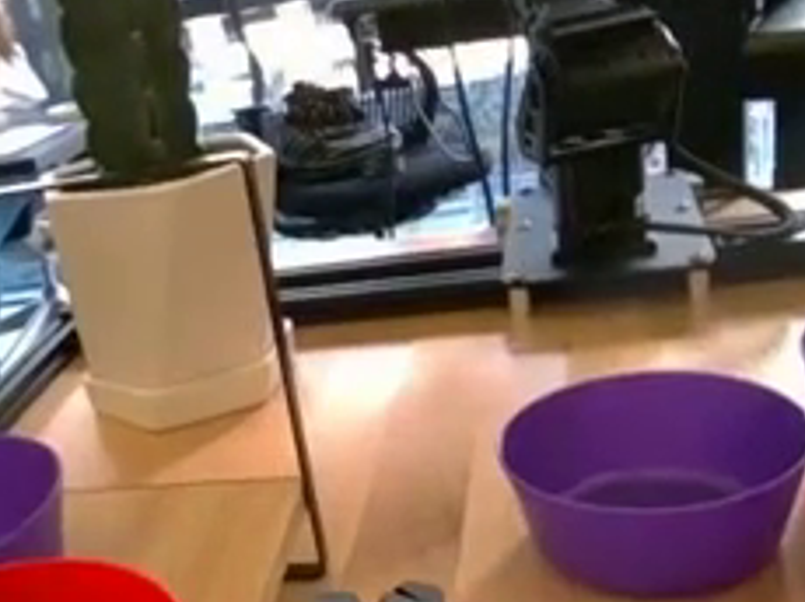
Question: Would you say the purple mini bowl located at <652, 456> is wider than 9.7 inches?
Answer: No

